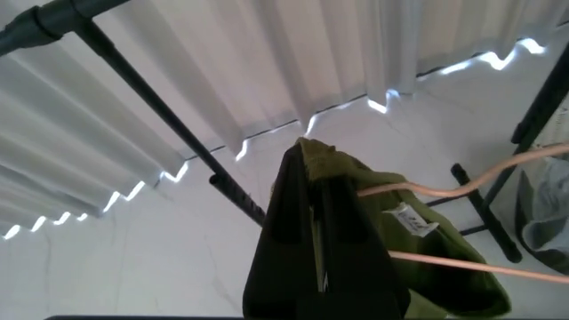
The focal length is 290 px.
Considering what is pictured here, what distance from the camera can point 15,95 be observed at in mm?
1077

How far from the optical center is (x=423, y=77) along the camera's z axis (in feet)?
5.024

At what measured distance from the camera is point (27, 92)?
1.098m

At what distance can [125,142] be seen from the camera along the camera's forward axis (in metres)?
1.443

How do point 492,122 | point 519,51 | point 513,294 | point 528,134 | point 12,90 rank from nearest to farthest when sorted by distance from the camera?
point 528,134 < point 513,294 < point 12,90 < point 492,122 < point 519,51

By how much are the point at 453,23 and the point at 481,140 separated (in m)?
0.539

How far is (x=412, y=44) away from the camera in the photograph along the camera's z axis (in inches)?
48.88

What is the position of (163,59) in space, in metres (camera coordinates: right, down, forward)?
(-0.477, -0.401, 1.124)

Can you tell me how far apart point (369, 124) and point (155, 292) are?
1.333 metres

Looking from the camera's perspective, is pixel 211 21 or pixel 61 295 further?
pixel 61 295

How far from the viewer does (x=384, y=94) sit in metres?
1.454

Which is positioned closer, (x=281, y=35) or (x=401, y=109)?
(x=281, y=35)

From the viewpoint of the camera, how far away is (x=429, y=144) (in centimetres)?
132.5

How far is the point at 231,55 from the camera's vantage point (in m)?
1.224

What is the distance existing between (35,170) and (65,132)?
0.297 meters

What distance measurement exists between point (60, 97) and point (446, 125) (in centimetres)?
168.4

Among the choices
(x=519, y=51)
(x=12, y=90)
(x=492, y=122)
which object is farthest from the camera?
(x=519, y=51)

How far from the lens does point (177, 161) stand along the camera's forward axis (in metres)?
1.690

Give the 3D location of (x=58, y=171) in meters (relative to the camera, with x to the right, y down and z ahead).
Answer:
(-1.152, 0.052, 1.444)

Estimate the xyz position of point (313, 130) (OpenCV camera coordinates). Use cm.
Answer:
(15.9, -16.7, 157.4)

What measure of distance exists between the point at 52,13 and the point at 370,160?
1.251m

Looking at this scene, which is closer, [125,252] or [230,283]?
[230,283]

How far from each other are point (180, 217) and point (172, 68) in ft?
2.564
